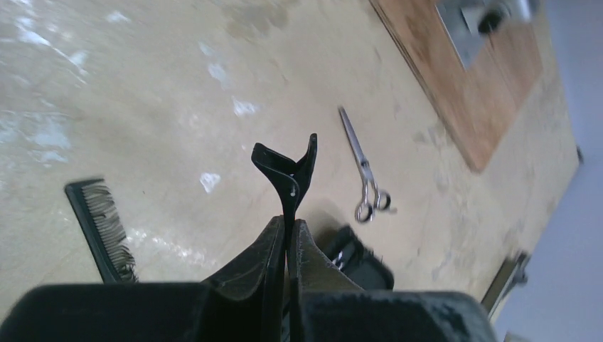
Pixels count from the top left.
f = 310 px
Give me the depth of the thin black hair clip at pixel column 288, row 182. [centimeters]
12.1
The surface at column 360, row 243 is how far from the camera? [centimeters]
37.1
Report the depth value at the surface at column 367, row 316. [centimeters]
3.1
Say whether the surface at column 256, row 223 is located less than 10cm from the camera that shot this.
Nope
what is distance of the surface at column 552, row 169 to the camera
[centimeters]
67.7
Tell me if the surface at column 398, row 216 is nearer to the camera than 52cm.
Yep
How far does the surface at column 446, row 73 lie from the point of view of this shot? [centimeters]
38.0
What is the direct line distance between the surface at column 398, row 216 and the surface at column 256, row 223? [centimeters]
21.0
